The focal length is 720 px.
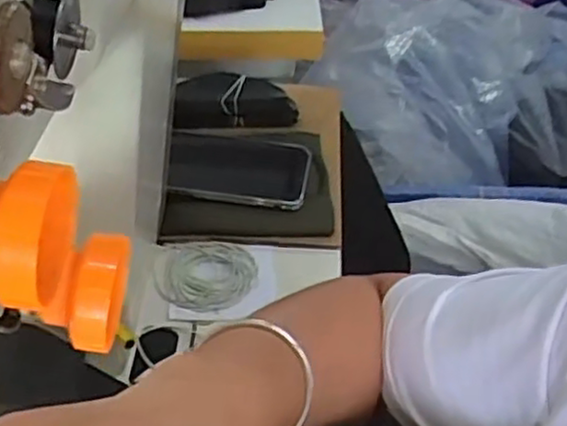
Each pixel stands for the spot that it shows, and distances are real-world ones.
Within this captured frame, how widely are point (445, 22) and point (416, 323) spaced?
59.2cm

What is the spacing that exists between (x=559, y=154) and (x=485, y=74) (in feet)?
0.56

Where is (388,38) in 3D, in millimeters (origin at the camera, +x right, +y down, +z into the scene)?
(129, -213, 874)

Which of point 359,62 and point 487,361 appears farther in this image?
point 359,62

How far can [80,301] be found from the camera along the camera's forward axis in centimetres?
13.4

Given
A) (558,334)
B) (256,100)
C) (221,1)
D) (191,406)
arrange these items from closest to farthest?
(191,406) < (558,334) < (256,100) < (221,1)

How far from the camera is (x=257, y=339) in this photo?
35.7cm

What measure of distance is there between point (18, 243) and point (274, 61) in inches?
33.72

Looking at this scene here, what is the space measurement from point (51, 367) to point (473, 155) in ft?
2.33

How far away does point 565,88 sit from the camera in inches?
46.72

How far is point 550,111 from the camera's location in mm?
1135

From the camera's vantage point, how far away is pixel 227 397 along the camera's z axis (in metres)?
0.31

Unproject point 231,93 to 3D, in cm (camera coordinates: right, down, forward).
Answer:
(-5.2, -11.8, 71.4)

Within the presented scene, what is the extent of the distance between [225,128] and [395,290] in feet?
1.06

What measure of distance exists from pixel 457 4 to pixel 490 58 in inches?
5.26

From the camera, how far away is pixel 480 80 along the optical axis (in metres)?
1.01

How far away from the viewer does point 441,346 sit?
1.244 ft

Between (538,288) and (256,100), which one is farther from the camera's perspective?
(256,100)

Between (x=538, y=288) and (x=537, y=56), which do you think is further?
(x=537, y=56)

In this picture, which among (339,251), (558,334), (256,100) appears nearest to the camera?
(558,334)

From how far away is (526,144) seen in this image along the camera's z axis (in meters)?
1.05

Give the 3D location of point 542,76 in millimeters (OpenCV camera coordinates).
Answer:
(433, -229, 1190)

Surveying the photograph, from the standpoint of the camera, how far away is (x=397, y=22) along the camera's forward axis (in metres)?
0.87
